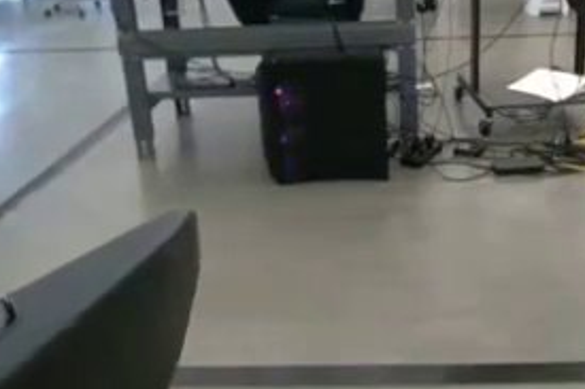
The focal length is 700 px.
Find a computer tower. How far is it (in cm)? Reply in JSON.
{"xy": [320, 88], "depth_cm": 266.6}
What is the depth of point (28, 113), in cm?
371.8
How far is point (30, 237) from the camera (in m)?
2.45
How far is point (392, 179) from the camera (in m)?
2.77
